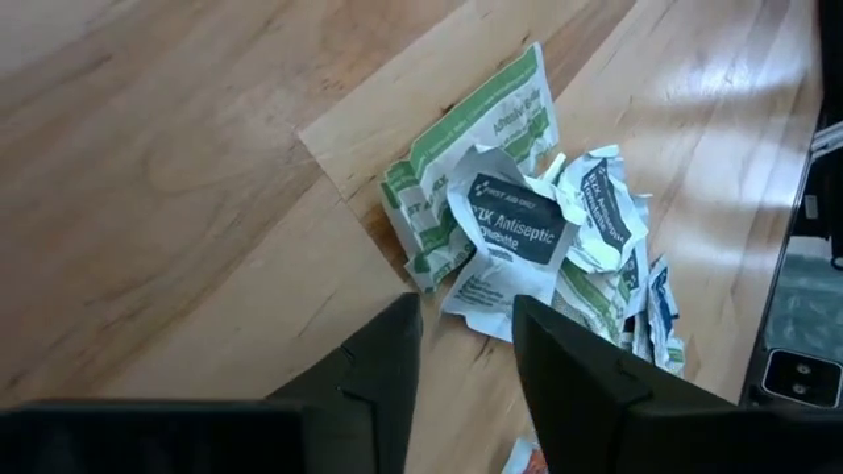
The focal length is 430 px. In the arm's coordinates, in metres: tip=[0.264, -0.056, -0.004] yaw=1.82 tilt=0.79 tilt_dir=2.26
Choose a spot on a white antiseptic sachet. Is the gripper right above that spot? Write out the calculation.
White antiseptic sachet: pixel (507, 231)
Spot straight below the gripper: (451, 312)
Error right in the picture: about 0.018 m
Error up in the picture: about 0.021 m
Picture right, in the arm's axes = (cos(yaw), sin(yaw)) = (cos(1.82), sin(1.82)) = (-0.247, 0.969)
Picture up, in the arm's axes = (-sin(yaw), cos(yaw)) = (-0.969, -0.247)
Move = error right * picture right + error up * picture up = 0.018 * (-0.247, 0.969) + 0.021 * (-0.969, -0.247) = (-0.025, 0.012) m
Goal = tip + move = (0.264, -0.056) + (-0.025, 0.012) = (0.239, -0.044) m
Length of the move = sqrt((-0.025)^2 + 0.012^2) = 0.028 m
Lined up (within 0.02 m)? 0.028 >= 0.02, so no
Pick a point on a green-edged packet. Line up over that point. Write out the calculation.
Green-edged packet: pixel (460, 145)
Spot straight below the gripper: (451, 312)
Error right in the picture: about 0.001 m
Error up in the picture: about 0.043 m
Picture right, in the arm's axes = (cos(yaw), sin(yaw)) = (cos(1.82), sin(1.82)) = (-0.247, 0.969)
Picture up, in the arm's axes = (-sin(yaw), cos(yaw)) = (-0.969, -0.247)
Move = error right * picture right + error up * picture up = 0.001 * (-0.247, 0.969) + 0.043 * (-0.969, -0.247) = (-0.042, -0.010) m
Goal = tip + move = (0.264, -0.056) + (-0.042, -0.010) = (0.222, -0.066) m
Length of the move = sqrt((-0.042)^2 + (-0.010)^2) = 0.043 m
Lined up before moving (within 0.02 m)? 0.043 >= 0.02, so no
